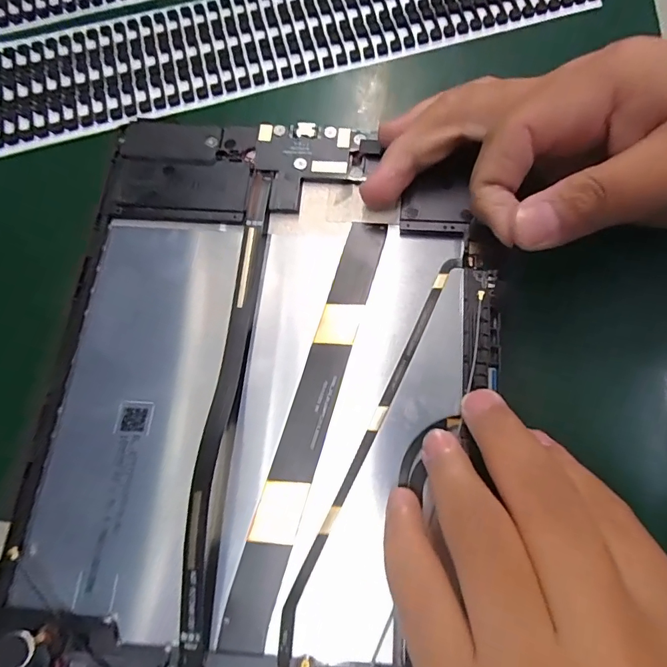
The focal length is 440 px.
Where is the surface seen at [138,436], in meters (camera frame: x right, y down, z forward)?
(-0.062, 0.034, 0.148)

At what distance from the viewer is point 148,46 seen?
237 millimetres

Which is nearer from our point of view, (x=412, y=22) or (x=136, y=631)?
(x=136, y=631)

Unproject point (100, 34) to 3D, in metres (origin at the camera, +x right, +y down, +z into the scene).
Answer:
(-0.116, -0.151, 0.243)

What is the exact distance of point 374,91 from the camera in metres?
0.215

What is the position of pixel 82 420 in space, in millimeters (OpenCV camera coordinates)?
(-81, 29, 151)

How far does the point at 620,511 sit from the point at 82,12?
1.078ft

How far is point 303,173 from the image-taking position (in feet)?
0.561

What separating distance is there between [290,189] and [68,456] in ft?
0.388

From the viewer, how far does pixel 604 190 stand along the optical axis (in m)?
0.118

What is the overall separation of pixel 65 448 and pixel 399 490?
0.108 meters

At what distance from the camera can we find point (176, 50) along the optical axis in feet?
0.770

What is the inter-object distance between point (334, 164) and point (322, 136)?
0.014 metres

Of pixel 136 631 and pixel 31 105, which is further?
pixel 31 105

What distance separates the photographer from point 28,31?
9.78 inches

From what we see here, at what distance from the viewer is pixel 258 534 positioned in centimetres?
13.2

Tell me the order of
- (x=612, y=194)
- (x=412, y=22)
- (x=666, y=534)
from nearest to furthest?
(x=612, y=194), (x=666, y=534), (x=412, y=22)

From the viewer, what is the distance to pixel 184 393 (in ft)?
0.492

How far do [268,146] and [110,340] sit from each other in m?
0.093

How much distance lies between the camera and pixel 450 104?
0.150 meters

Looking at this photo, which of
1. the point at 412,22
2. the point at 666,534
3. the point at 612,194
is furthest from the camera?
the point at 412,22

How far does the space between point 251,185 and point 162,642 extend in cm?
15.2

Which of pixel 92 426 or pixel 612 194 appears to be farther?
pixel 92 426
